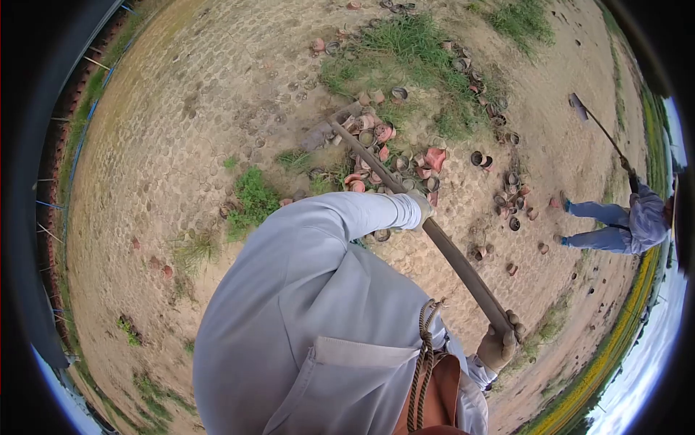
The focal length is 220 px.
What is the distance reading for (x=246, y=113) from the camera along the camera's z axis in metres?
1.179

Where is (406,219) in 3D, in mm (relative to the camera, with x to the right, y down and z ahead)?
(112, -8, 449)

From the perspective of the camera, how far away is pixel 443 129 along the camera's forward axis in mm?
1236

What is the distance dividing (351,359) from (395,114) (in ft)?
4.275

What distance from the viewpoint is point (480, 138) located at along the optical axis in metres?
1.258

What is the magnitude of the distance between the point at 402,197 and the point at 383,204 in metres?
0.079

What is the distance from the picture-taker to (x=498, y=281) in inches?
60.17

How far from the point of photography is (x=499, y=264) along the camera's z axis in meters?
1.503

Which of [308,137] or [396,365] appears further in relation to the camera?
[308,137]

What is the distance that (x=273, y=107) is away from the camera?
3.887 ft

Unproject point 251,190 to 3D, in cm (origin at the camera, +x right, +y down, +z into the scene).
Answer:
(-53.2, -17.7, 109.7)

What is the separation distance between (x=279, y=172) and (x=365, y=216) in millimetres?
1015

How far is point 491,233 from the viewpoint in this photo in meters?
1.428

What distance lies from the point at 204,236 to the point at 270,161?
0.664 metres

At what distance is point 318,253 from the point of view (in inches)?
7.89

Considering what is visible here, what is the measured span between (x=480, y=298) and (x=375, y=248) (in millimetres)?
981

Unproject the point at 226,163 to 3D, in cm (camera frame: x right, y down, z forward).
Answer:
(-74.3, -35.9, 114.5)

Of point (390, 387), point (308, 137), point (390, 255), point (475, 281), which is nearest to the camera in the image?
point (390, 387)

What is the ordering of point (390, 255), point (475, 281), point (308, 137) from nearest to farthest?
point (475, 281), point (308, 137), point (390, 255)

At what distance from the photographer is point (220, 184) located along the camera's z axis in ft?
4.074

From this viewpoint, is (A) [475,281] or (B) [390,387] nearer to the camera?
(B) [390,387]

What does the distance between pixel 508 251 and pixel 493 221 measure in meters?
0.332
